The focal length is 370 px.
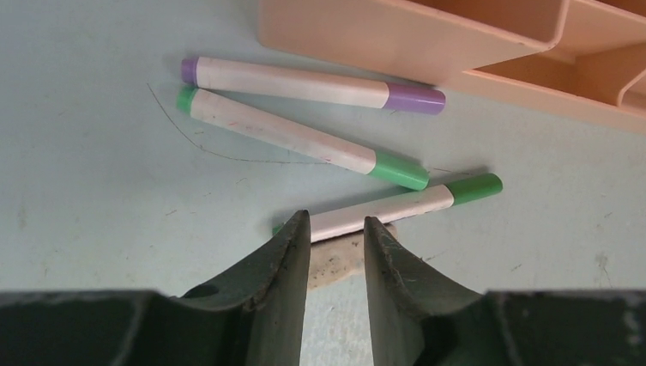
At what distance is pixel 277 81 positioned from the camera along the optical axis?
0.16 m

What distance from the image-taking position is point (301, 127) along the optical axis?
170 mm

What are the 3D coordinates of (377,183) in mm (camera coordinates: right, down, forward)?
(28, 0, 189)

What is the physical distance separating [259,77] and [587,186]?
0.658 feet

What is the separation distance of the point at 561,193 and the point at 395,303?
19.5 cm

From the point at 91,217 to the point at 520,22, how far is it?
0.19m

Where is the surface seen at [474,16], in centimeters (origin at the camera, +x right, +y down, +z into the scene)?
(5.9, -6.4, 13.8)

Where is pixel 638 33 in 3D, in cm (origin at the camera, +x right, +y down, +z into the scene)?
(12.7, -6.0, 14.1)

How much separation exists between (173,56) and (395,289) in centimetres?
14.2

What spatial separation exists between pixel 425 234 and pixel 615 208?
12.9 centimetres

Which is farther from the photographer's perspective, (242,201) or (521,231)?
(521,231)

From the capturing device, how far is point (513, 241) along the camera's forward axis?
0.21 meters

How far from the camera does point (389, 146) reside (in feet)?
0.61

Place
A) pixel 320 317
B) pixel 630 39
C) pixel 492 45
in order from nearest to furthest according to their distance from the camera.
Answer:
pixel 492 45
pixel 630 39
pixel 320 317

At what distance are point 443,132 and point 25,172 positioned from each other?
19.4cm

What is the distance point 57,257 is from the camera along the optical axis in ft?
0.55

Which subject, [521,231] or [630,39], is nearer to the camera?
[630,39]

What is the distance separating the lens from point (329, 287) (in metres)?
0.19

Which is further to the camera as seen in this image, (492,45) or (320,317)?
(320,317)

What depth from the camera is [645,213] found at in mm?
226

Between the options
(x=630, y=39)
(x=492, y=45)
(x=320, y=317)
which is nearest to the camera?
(x=492, y=45)

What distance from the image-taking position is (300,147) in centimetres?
17.2

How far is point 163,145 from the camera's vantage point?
168mm
